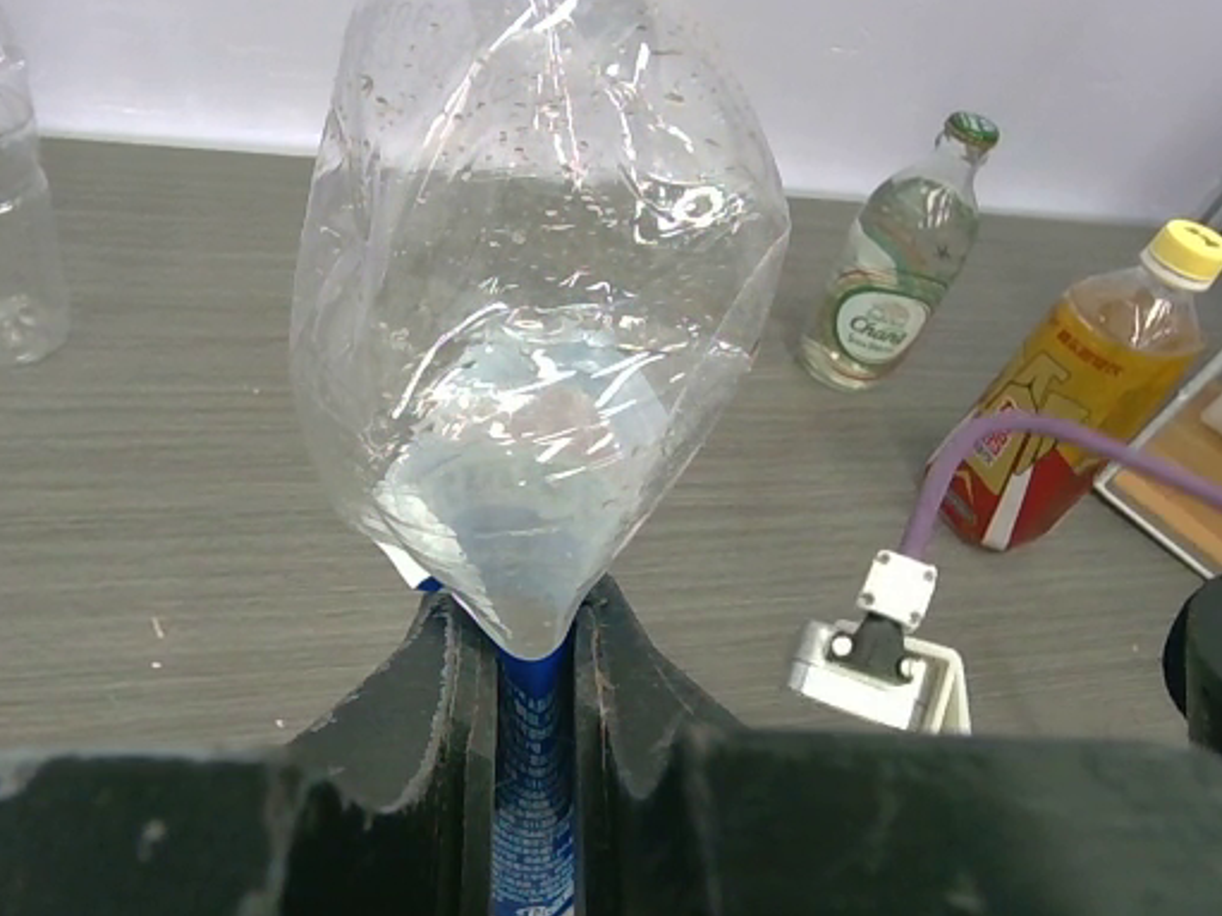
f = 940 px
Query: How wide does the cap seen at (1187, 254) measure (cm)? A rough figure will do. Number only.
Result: 3
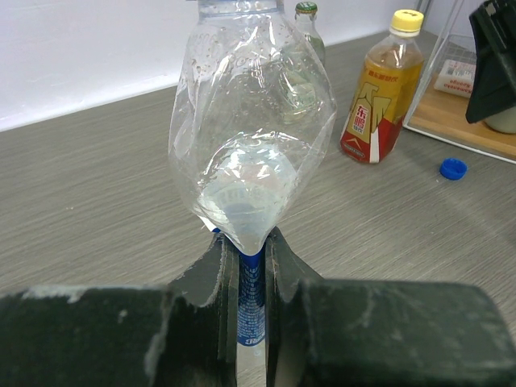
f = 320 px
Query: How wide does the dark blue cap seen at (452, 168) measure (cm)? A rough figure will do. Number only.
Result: 3
